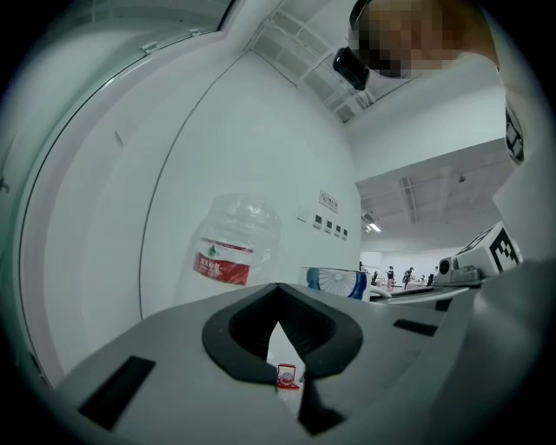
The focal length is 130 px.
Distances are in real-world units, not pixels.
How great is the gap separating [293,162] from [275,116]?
1.331 ft

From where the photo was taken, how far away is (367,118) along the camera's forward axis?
4.676 ft

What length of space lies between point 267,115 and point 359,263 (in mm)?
1575

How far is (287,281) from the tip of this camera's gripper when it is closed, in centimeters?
64.1

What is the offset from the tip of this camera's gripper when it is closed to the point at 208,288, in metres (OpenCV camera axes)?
(-0.179, 0.119, 0.178)

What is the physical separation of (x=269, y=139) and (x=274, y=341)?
1.192 m

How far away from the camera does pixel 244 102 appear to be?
2.210 ft

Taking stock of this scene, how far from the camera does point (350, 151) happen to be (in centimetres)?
154.6

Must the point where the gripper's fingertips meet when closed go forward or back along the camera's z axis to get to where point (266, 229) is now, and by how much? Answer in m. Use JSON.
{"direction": "forward", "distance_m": 0.267}

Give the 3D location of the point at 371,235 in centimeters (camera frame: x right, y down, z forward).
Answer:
(444.2, 70.8, 534.8)

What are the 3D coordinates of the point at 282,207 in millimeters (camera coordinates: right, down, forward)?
(35, -77, 733)

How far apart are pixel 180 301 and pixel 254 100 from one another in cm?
123.0

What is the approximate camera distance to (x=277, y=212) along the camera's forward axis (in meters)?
0.707

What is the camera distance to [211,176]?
0.526 metres

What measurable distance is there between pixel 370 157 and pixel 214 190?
174.1 centimetres

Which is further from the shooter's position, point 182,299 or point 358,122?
point 358,122

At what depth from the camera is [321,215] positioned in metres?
0.926

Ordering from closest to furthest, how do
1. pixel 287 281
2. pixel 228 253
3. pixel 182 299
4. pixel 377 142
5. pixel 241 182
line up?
pixel 228 253
pixel 182 299
pixel 241 182
pixel 287 281
pixel 377 142

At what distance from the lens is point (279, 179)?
0.744 meters

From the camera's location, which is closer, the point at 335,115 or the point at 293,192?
the point at 293,192

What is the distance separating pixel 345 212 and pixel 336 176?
0.351 m

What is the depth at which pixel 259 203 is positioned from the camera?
38.8cm

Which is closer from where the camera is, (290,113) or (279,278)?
(279,278)

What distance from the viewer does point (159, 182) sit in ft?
1.306

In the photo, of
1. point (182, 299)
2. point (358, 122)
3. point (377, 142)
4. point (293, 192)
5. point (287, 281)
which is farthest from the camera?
point (358, 122)

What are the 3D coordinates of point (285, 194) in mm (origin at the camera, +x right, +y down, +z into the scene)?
(51, -157, 755)

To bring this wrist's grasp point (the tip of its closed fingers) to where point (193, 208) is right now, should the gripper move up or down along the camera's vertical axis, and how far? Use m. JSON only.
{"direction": "up", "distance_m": 0.104}
